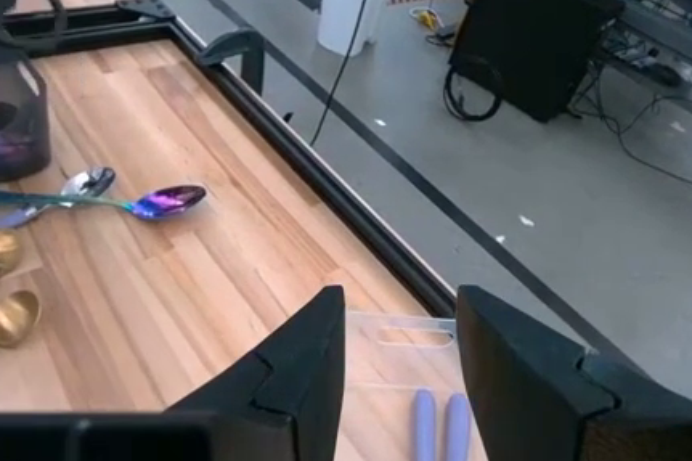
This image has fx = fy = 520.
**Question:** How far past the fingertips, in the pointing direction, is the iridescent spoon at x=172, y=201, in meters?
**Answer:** Something like 0.352 m.

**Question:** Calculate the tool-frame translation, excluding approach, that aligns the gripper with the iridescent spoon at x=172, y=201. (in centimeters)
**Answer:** The gripper should go 18.2 cm to the left and 10.0 cm down.

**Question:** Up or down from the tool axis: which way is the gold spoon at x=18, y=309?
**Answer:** In the tool frame, pointing straight at the gold spoon at x=18, y=309 requires the gripper to move down.

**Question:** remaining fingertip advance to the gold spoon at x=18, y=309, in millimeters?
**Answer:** Estimated 236 mm.

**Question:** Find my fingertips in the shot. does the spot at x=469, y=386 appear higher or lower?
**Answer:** The spot at x=469, y=386 is lower in the shot.

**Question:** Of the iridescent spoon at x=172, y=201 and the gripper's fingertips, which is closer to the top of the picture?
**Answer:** The iridescent spoon at x=172, y=201 is closer to the top edge than the gripper's fingertips.

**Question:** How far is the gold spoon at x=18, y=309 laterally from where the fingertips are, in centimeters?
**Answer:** It's 26.3 cm to the left.

